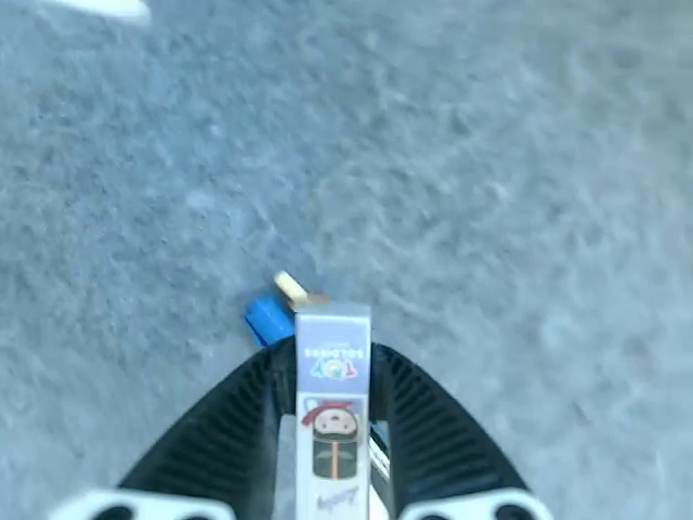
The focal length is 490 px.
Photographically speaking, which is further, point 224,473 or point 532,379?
point 532,379

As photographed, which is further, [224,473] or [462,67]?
[462,67]

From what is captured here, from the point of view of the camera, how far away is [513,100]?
16.6 centimetres

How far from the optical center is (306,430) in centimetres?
11.5

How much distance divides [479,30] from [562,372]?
0.417 feet

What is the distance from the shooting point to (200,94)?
0.550 feet

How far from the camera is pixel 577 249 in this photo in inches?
6.95

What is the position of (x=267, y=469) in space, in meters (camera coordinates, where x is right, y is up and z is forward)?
(-0.018, -0.040, 0.094)

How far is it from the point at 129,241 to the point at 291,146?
0.070 m

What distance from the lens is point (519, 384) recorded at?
0.620 feet

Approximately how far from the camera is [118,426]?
7.79 inches

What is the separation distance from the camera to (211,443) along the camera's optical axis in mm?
89

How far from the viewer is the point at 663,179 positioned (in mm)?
170

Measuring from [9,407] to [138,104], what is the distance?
0.134 meters

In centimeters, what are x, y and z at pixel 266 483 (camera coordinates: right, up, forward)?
(-1.7, -4.1, 9.1)

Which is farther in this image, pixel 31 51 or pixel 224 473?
pixel 31 51

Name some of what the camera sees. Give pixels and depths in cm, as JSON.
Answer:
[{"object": "small flat packet", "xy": [332, 402], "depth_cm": 11.5}]
